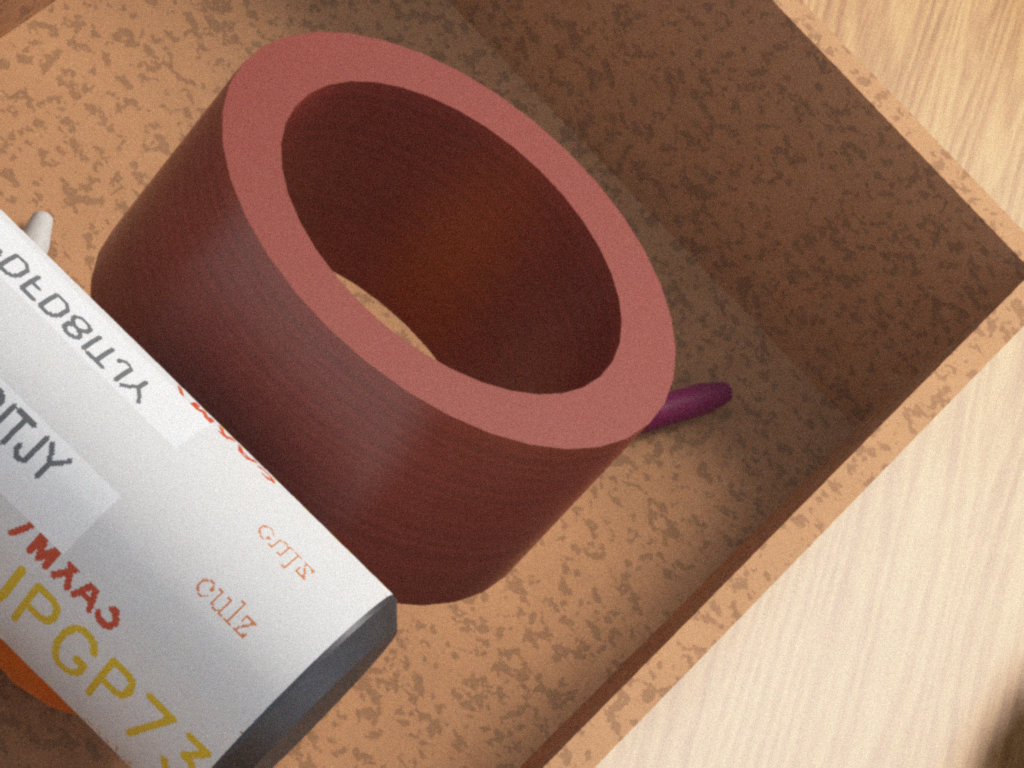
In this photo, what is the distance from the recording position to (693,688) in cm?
83.2

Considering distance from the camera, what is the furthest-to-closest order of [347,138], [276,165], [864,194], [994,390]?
1. [994,390]
2. [864,194]
3. [347,138]
4. [276,165]

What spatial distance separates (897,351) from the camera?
86.7cm

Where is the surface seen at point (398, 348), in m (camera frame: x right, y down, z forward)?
(-0.020, -0.006, 0.693)

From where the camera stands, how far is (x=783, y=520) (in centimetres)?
77.9

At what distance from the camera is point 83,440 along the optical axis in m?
0.66

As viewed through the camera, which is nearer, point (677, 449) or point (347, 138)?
point (347, 138)

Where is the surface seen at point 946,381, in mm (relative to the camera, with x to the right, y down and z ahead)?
(90, -1, 804)

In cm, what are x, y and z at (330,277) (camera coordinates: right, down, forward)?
(-3.2, -1.9, 69.5)

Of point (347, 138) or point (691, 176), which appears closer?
point (347, 138)

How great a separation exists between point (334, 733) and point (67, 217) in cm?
12.3

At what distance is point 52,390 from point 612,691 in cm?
14.2

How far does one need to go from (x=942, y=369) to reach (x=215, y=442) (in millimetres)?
195

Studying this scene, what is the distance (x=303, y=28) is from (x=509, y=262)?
122 mm

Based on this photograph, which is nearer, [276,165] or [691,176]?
[276,165]

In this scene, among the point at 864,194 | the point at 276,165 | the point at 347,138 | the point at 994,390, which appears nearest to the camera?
the point at 276,165

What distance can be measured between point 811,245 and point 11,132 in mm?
180

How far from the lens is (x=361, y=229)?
77.5 centimetres

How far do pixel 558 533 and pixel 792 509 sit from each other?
0.06 metres

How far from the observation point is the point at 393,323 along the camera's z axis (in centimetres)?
83.8

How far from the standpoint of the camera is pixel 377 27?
2.878ft

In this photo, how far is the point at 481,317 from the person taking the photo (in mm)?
775

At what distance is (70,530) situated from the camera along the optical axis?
655mm
